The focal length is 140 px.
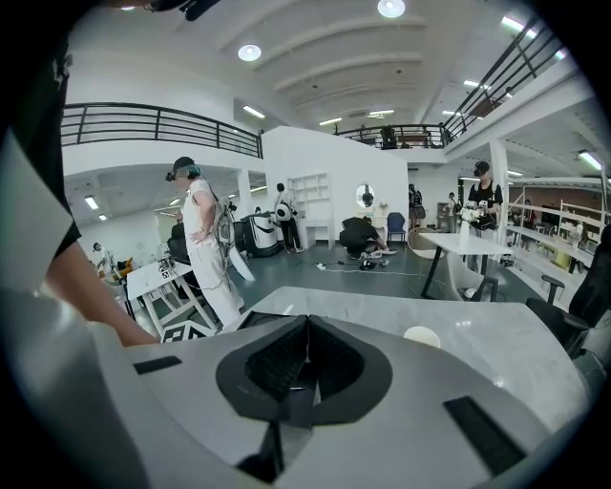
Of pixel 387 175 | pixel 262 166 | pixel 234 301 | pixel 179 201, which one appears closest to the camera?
pixel 234 301

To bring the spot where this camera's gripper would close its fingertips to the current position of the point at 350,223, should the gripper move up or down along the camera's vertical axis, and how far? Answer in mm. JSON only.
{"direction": "up", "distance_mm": 453}

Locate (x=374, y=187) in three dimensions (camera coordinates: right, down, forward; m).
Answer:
(1.629, -1.392, 3.192)

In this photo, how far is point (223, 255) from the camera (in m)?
1.128

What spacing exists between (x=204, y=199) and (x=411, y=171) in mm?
6358

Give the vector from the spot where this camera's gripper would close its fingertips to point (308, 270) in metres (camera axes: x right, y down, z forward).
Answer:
(0.022, 0.427, 2.488)

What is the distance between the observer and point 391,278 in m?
1.967

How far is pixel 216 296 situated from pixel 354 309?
1176 mm

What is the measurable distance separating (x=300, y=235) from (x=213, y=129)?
3.638 meters

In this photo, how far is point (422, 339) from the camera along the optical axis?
0.233 m

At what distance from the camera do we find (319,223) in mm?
3560

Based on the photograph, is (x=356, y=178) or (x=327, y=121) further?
(x=327, y=121)

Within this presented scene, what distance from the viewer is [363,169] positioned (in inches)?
124.27

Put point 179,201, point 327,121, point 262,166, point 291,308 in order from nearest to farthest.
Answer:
point 291,308
point 262,166
point 179,201
point 327,121

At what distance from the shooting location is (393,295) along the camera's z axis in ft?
5.267

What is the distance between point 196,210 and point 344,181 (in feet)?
10.867

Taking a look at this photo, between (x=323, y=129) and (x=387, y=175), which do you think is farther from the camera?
(x=323, y=129)

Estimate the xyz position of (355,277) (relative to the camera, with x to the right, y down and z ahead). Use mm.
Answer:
(747, 517, 2162)

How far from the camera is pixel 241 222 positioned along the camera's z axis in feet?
10.005

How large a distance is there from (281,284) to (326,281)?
73.9cm

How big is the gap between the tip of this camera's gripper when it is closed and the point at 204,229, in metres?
1.099

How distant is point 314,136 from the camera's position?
3.277 m

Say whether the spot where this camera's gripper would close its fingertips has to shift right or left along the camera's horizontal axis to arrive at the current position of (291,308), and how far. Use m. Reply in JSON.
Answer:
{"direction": "left", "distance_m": 0.060}

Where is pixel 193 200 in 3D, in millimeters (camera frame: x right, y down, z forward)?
(-843, -327, 866)

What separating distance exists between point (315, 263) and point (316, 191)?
1920 millimetres

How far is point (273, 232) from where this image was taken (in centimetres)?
357.9

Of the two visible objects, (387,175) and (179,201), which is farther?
(179,201)
